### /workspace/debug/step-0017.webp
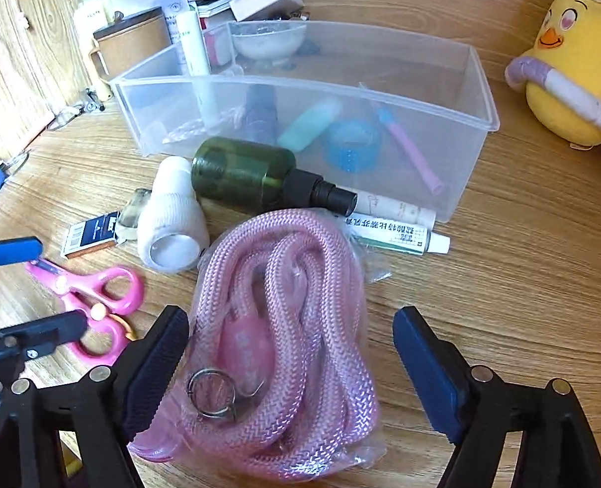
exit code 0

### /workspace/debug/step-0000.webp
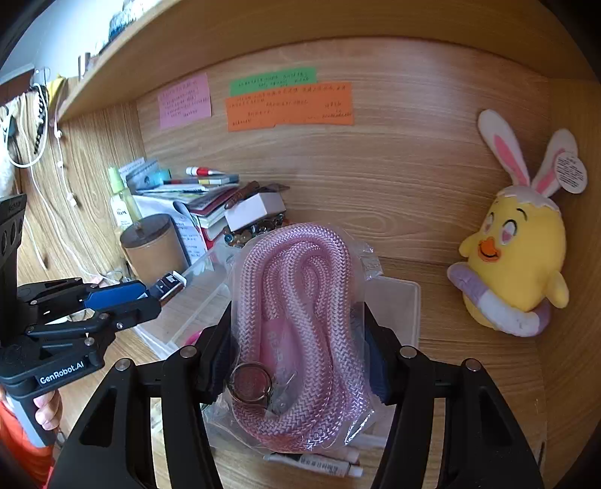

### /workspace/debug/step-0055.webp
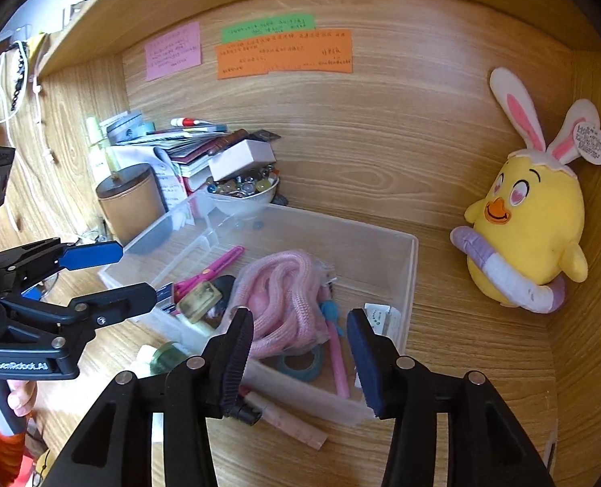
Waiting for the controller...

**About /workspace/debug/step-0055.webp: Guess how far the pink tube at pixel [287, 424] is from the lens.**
The pink tube at pixel [287, 424] sits about 14.2 centimeters away.

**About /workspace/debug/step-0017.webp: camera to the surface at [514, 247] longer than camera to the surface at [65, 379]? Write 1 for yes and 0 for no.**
1

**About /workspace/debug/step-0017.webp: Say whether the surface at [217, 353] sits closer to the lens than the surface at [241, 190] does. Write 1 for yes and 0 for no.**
1

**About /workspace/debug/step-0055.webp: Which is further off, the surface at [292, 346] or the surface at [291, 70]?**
The surface at [291, 70] is further.

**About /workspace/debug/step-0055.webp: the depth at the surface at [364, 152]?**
Approximately 32.1 centimeters.

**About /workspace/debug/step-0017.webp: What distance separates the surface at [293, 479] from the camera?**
I'd say 8.0 centimeters.

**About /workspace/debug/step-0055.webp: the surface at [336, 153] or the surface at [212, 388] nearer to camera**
The surface at [212, 388] is in front.

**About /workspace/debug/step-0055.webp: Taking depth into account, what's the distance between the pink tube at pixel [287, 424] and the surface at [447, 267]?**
Roughly 25.8 centimeters in a straight line.

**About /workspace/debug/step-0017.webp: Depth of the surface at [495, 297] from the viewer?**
About 13.8 centimeters from the camera.

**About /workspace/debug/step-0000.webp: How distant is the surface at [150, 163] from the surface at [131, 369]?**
Around 48.9 centimeters.

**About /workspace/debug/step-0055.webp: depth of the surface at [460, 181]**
Around 28.7 centimeters.

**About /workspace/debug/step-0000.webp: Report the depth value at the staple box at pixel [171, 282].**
The staple box at pixel [171, 282] sits about 17.1 centimeters away.

